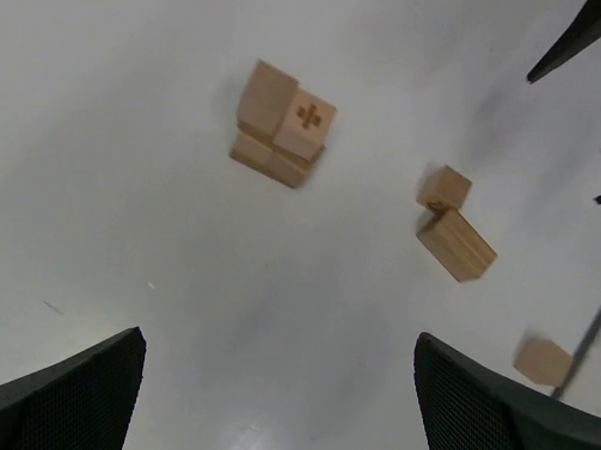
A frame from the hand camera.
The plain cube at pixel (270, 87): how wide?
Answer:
Approx. 29 mm.
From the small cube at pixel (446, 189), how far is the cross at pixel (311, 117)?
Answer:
Approx. 153 mm.
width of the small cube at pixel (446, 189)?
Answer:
Approx. 37 mm.
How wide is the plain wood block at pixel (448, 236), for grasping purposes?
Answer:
Approx. 39 mm.
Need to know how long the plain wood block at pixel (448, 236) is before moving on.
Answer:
Approx. 62 mm.
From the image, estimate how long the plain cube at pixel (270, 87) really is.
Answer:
Approx. 48 mm.
